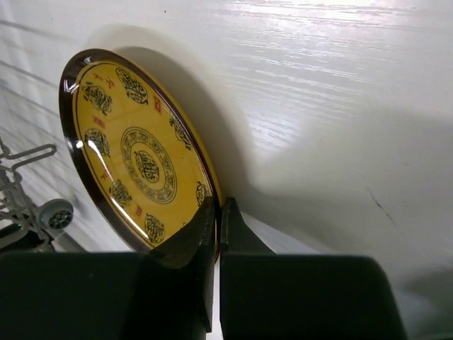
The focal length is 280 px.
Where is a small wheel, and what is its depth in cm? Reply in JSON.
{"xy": [54, 215], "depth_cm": 29.1}
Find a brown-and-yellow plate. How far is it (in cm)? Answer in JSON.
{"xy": [140, 159], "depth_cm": 17.4}
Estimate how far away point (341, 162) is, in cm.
10.3
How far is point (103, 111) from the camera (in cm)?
17.4
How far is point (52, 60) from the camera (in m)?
0.207
